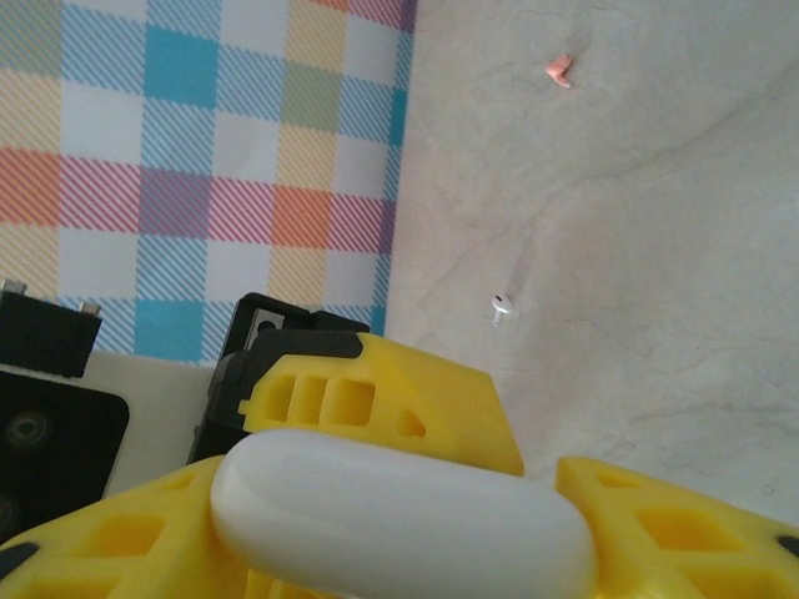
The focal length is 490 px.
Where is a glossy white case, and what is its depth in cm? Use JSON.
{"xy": [400, 525], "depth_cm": 6.1}
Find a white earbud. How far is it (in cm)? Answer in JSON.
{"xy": [501, 305], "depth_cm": 50.1}
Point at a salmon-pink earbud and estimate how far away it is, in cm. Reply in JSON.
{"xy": [559, 70], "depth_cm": 42.9}
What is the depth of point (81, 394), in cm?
11.2
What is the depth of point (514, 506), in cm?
6.3
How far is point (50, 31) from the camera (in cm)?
56.7
